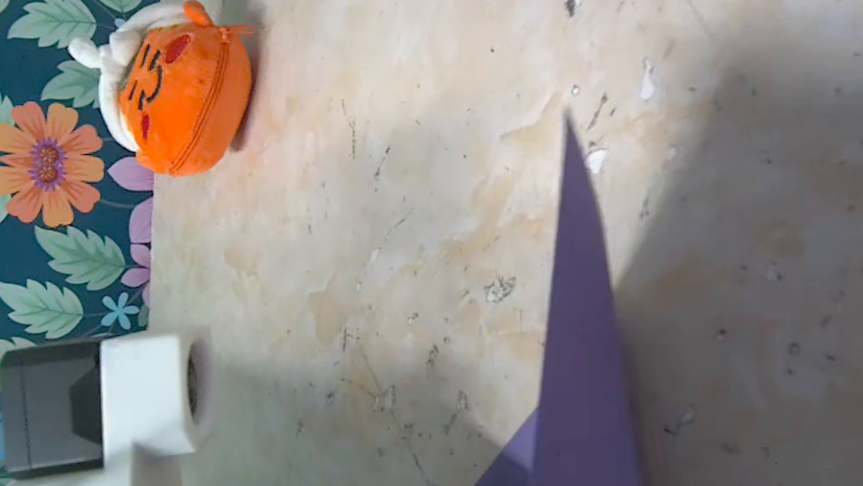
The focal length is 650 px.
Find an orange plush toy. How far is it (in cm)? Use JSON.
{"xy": [174, 68], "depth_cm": 35.4}
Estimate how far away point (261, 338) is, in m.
0.36
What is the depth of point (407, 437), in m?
0.25
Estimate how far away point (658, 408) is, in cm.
16.5
